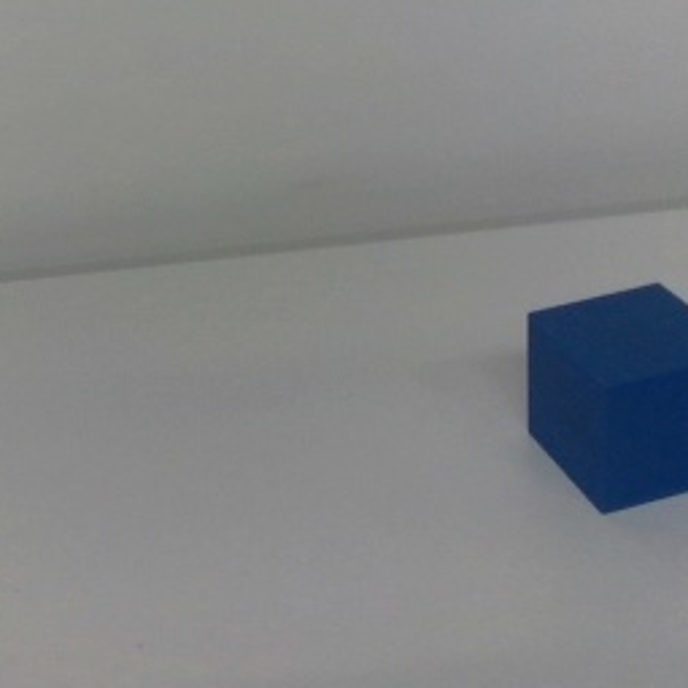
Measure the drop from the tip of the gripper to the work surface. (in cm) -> 19.3 cm
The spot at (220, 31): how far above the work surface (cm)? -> 10.2 cm
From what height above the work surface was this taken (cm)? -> 27.0 cm
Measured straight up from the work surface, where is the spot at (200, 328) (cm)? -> 0.0 cm
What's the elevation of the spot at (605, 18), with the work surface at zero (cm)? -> 8.6 cm
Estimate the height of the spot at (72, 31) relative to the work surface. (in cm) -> 11.1 cm
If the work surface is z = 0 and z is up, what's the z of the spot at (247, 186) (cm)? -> 1.7 cm
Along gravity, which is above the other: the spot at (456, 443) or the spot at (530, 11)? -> the spot at (530, 11)
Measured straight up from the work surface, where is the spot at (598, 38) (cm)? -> 7.6 cm
